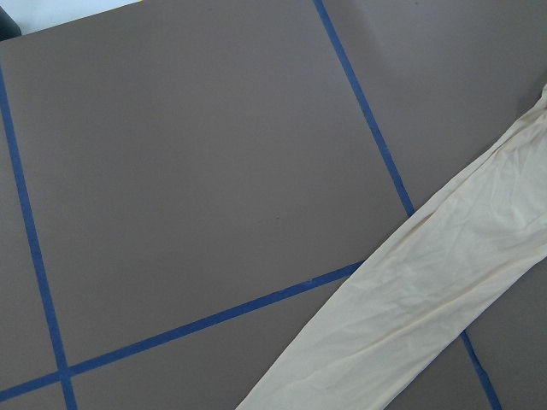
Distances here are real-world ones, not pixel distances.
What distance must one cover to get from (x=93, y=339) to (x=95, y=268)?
0.072m

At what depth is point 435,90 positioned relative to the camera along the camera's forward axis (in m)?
0.477

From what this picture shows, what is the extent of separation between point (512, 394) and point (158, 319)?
1.211ft

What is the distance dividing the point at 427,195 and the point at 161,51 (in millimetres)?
358

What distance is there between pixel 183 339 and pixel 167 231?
11.4 cm

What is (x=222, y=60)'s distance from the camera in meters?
0.481

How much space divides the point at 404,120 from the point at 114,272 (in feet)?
1.208

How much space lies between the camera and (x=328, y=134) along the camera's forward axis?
46.2 centimetres

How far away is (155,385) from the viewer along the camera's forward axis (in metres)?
0.398

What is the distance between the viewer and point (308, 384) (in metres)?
0.399

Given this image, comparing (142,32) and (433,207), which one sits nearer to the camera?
(433,207)

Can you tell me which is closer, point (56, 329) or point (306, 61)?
point (56, 329)

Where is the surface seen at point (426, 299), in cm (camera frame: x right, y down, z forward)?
(16.2, 9.7, 42.0)

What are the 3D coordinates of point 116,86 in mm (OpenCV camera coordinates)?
(-186, -143, 471)

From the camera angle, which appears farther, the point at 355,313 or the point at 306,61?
the point at 306,61

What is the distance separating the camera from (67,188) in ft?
1.451

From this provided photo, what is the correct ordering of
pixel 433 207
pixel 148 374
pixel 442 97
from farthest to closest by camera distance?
1. pixel 442 97
2. pixel 433 207
3. pixel 148 374

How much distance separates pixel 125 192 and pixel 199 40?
0.207m

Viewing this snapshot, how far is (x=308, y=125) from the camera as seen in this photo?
0.464 metres

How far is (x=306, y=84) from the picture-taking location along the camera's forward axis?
1.561 feet

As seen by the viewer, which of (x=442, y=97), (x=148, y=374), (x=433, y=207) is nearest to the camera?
(x=148, y=374)

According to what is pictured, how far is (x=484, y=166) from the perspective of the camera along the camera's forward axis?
45.4cm

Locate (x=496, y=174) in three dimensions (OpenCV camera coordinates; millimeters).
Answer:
(253, -37, 452)
